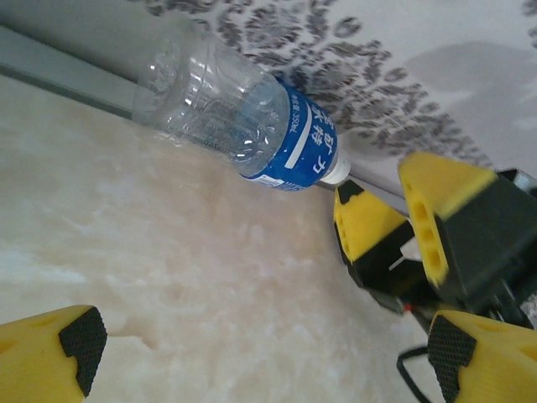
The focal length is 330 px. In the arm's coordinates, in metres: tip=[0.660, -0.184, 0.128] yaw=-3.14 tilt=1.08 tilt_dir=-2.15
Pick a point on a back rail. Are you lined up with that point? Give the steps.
Back rail: pixel (50, 60)
Where the gripper would land, going straight down: (118, 326)
Gap right in the image ≈ -0.057 m
Gap up in the image ≈ 0.127 m
Image right, in the arm's axes = (cos(yaw), sin(yaw)) = (cos(-3.14), sin(-3.14)) = (-1.000, -0.002)
Image up, in the arm's axes = (-sin(yaw), cos(yaw)) = (0.002, -1.000)
Move = gap right × image right + gap up × image up = -0.057 × (-1.000, -0.002) + 0.127 × (0.002, -1.000) = (0.057, -0.127) m
New position = tip + move = (0.660, -0.184) + (0.057, -0.127) = (0.717, -0.311) m
Distance to move = √(0.057² + (-0.127)²) = 0.139 m
Lined up (within 0.02 m)? 0.139 ≥ 0.02, so no
